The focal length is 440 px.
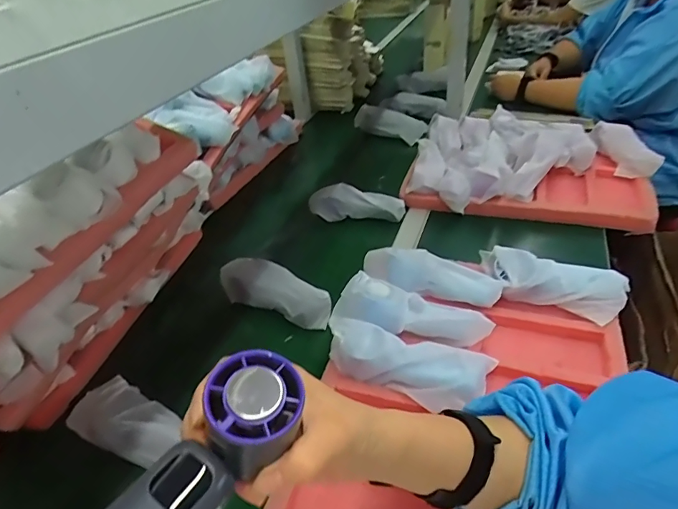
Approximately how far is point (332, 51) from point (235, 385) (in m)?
1.178

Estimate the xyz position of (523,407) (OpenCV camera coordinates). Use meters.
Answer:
(0.159, 0.132, 0.381)

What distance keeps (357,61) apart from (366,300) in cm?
99.5

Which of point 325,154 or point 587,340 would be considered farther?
point 325,154

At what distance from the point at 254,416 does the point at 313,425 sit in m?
0.053

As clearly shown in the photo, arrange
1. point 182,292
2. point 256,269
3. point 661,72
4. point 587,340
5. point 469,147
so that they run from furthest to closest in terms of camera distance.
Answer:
point 661,72 > point 469,147 > point 182,292 > point 256,269 > point 587,340

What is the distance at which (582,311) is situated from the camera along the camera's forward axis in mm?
571

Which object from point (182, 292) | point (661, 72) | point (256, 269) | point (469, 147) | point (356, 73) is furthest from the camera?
point (356, 73)

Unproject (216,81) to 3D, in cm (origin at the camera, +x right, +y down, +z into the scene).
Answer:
(-25.5, -36.0, 91.9)

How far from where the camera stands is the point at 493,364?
1.657ft

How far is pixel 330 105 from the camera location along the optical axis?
1.308 m

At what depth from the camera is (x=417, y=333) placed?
55.4 cm

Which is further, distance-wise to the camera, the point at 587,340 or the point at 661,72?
the point at 661,72

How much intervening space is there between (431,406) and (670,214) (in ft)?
3.940

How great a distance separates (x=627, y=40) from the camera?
1.171 metres

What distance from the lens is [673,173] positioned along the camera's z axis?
46.73 inches

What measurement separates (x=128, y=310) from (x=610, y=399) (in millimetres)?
625

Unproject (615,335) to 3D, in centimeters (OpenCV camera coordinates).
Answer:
(33.7, 9.9, 54.0)

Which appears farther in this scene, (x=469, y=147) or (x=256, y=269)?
(x=469, y=147)

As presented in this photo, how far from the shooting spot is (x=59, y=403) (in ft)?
1.887

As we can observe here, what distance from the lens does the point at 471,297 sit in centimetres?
58.6

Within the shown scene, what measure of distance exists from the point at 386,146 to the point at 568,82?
52.1cm

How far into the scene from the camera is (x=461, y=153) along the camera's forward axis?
919 millimetres
